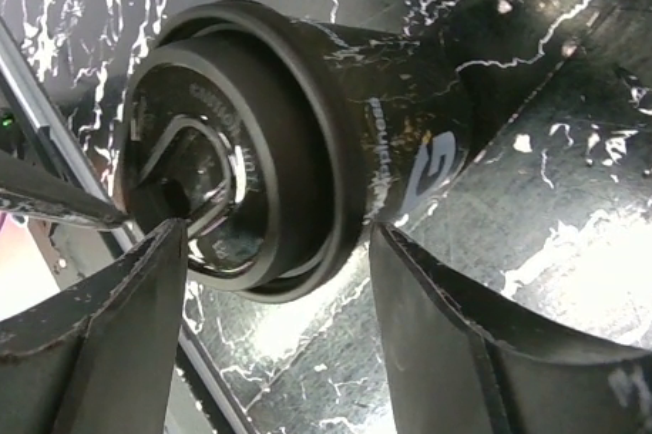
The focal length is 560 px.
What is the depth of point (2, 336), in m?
0.074
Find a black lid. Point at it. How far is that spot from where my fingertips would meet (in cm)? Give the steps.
Where the fingertips would meet: at (278, 232), depth ≈ 14.9 cm
Black lid: at (227, 150), depth ≈ 13.9 cm
Ahead = object depth − fingertip depth = 13.9 − 14.9 = -1.0 cm
Right of the fingertips ≈ -1.3 cm
Down from the fingertips ≈ -2.2 cm
Straight-line distance = √(ahead² + right² + down²) = √((-1.0)² + (-1.3)² + (-2.2)²) = 2.7 cm
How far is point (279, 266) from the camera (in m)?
0.141
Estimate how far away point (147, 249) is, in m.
0.119
